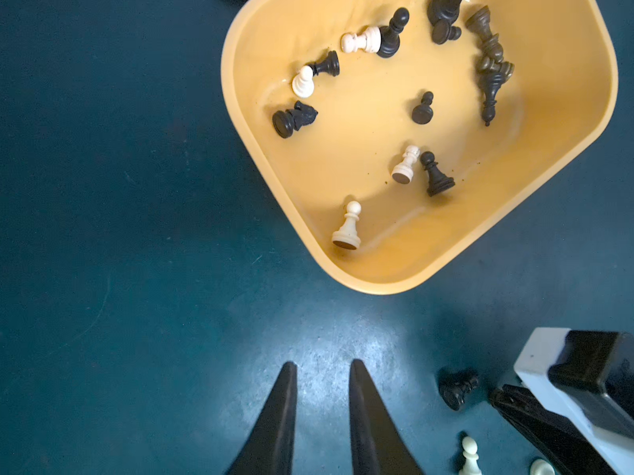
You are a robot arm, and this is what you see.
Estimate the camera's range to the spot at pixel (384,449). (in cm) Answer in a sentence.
From the lens, the spot at pixel (384,449) is about 6.1 centimeters away.
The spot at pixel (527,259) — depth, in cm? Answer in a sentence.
The camera is separated from the spot at pixel (527,259) by 23.4 centimeters.
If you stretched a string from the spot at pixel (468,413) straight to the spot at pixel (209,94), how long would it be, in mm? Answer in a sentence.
The spot at pixel (468,413) and the spot at pixel (209,94) are 311 millimeters apart.
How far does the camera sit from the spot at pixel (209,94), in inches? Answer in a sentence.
The camera sees the spot at pixel (209,94) at a depth of 7.3 inches.
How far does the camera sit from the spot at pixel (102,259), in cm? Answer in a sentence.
Seen from the camera, the spot at pixel (102,259) lies at a depth of 17.5 centimeters.
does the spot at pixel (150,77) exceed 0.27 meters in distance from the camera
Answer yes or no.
No
